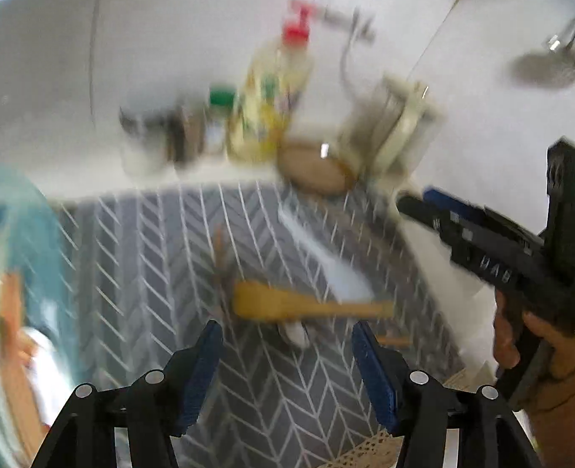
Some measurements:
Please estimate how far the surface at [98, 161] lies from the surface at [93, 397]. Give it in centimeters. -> 38.5 centimeters
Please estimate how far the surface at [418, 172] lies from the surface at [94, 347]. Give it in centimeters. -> 61.1 centimeters
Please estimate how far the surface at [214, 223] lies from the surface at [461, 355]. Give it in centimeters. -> 42.7 centimeters
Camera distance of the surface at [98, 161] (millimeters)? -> 310 millimeters
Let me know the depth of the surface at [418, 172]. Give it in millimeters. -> 500 millimeters
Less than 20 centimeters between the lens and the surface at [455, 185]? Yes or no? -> no
